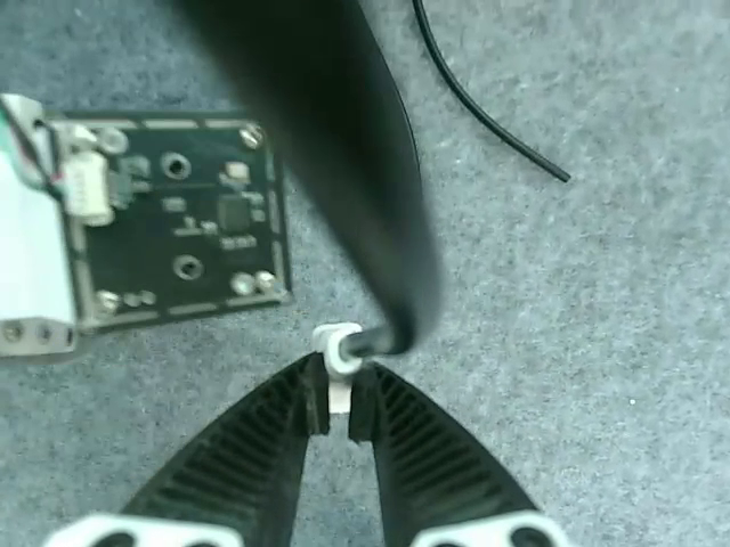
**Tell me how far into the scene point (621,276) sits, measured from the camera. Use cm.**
19.6 centimetres.

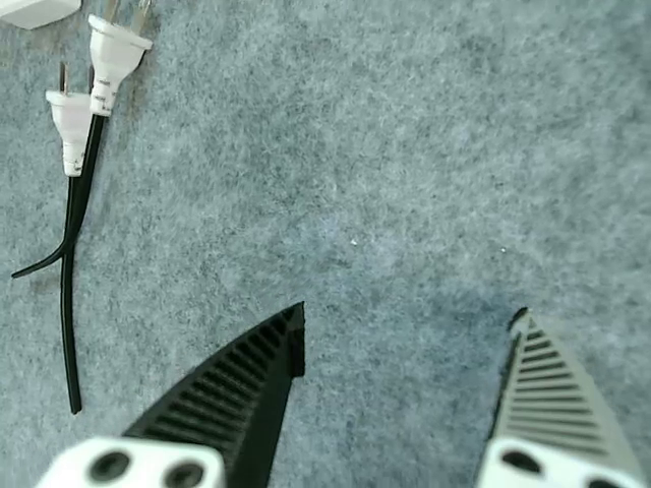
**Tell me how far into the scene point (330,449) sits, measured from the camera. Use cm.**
15.5 centimetres.

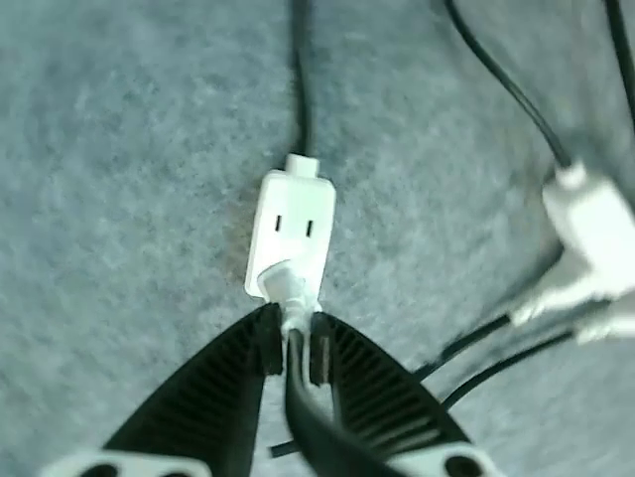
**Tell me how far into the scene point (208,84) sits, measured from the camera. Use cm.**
16.5 centimetres.

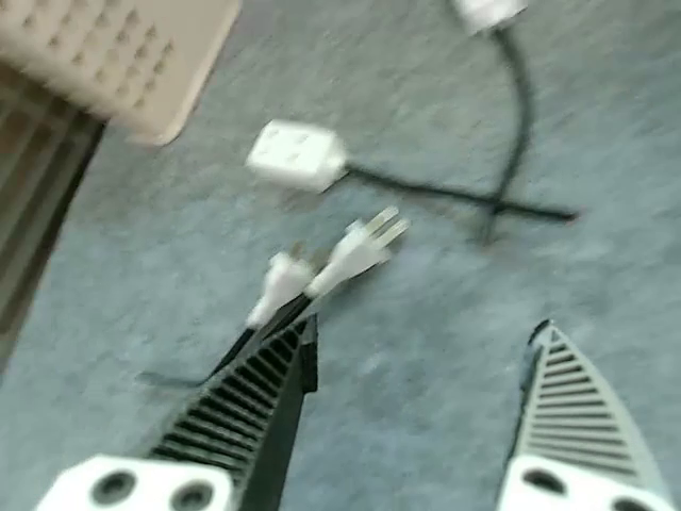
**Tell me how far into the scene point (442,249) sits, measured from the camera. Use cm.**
20.7 centimetres.

